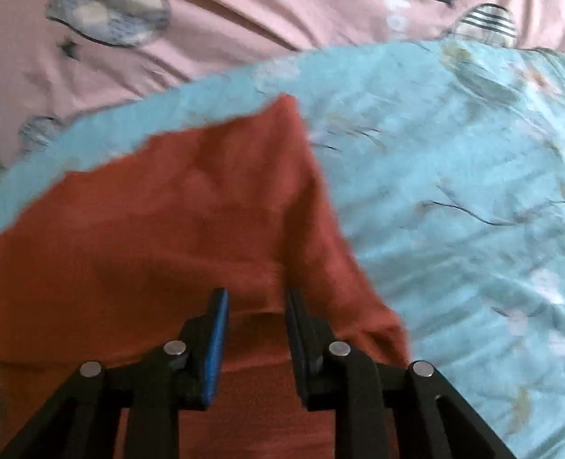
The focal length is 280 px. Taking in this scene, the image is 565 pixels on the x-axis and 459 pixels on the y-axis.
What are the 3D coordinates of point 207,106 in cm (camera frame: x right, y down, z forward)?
(-9.3, -15.7, 32.5)

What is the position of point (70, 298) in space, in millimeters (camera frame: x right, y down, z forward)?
(-196, 67, 203)

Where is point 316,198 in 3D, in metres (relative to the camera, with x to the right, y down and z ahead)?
(0.024, -0.022, 0.198)

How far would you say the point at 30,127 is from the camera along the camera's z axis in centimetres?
37.0

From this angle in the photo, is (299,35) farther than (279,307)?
Yes

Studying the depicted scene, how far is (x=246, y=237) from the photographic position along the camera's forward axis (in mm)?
194

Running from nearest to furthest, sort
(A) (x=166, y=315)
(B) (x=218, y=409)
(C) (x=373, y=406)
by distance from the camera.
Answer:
(C) (x=373, y=406)
(B) (x=218, y=409)
(A) (x=166, y=315)

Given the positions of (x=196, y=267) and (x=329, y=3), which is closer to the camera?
(x=196, y=267)

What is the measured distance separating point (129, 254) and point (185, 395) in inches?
7.54

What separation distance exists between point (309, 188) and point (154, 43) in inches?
12.60

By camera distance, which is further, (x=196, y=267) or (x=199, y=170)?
(x=199, y=170)

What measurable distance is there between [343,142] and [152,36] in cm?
30.7

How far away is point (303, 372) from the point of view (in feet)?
0.247

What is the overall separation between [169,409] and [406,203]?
0.191 m

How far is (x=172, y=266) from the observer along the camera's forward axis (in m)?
0.199

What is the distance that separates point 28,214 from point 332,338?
0.436 metres

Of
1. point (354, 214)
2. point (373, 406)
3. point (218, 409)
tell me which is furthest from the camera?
point (354, 214)

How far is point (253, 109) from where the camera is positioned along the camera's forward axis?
30.1cm

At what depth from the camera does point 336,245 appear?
0.177m

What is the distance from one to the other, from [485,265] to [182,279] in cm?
20.9

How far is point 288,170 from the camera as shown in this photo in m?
0.212

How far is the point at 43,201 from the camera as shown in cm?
28.8

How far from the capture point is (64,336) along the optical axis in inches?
7.01
